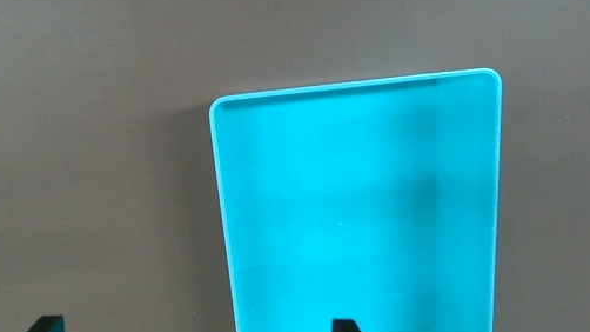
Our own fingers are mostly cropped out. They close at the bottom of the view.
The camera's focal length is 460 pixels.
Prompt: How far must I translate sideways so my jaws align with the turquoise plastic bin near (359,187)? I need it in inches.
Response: right: 6.0

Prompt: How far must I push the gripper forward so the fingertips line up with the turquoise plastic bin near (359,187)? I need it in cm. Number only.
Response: 33.2

